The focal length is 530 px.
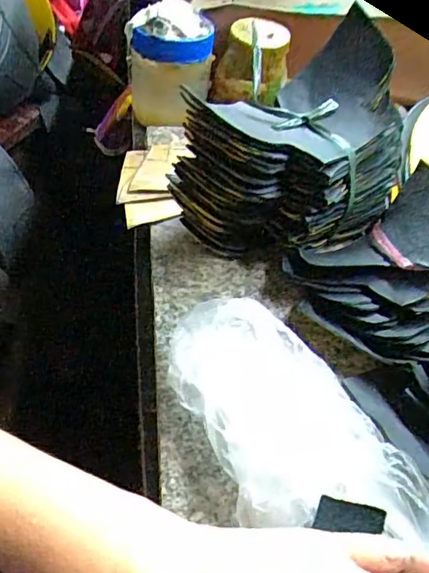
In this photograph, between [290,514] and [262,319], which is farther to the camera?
[262,319]

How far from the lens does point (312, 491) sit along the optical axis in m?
0.26

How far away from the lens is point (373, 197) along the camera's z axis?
38.4 centimetres

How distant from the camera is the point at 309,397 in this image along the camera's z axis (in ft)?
0.90

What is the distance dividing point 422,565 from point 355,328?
0.14 m

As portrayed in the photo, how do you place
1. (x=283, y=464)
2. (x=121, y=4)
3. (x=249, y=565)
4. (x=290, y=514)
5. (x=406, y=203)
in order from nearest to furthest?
(x=249, y=565)
(x=290, y=514)
(x=283, y=464)
(x=406, y=203)
(x=121, y=4)

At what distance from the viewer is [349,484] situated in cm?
25.6

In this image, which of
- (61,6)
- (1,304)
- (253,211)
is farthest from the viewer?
(61,6)

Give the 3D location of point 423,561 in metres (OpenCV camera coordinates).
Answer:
(0.089, 0.117, 0.224)

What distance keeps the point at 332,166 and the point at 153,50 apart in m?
0.24

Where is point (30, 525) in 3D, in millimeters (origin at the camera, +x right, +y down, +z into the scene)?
(-76, 99, 211)

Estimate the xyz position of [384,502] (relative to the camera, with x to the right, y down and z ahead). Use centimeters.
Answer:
(8.0, 10.2, 24.9)

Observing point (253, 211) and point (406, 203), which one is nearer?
point (253, 211)

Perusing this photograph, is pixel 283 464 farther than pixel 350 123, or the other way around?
pixel 350 123

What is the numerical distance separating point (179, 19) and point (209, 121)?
9.59 inches

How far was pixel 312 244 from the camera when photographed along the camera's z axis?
1.253ft

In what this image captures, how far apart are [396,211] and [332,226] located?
0.05m

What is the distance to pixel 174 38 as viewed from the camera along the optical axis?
18.74 inches

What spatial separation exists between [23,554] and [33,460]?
1.87 inches

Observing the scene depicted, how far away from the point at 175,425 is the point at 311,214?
16.0cm

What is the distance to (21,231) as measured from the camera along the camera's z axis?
0.66 metres

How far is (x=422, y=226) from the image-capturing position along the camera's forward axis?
365mm

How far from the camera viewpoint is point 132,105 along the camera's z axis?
56.4 centimetres
